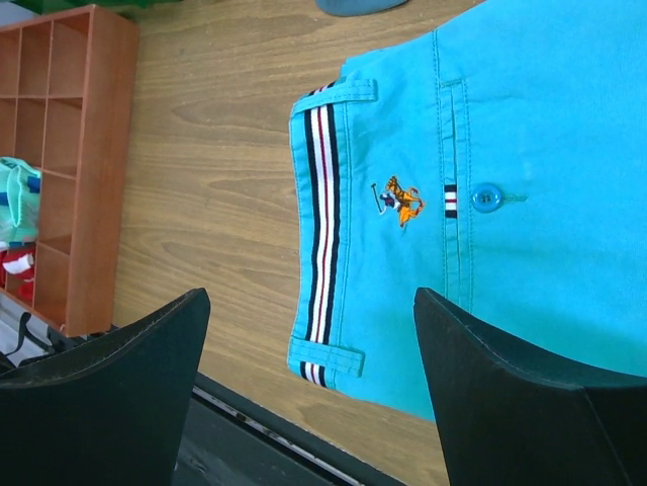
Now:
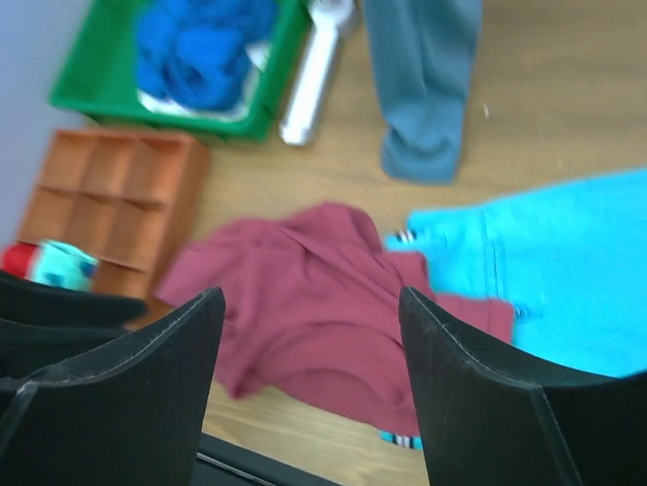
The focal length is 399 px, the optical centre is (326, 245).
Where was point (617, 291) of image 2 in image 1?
out of view
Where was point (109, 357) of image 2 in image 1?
on the gripper
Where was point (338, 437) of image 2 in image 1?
[273, 363]
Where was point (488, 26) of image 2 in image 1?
out of view
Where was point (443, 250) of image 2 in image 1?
[374, 106]
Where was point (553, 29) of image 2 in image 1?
out of view
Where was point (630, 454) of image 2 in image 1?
on the gripper
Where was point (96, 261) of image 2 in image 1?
[39, 174]
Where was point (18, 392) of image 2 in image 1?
on the gripper
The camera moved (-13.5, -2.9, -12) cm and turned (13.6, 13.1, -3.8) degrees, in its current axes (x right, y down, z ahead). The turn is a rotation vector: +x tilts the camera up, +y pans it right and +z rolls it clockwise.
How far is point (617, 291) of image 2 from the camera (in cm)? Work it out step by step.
Match in image 1: out of view, so can't triangulate
Depth by eye ≈ 32.7 cm
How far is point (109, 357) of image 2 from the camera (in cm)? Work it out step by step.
Match in image 1: it moves with the camera, so can't triangulate
Depth by eye ≈ 8.4 cm
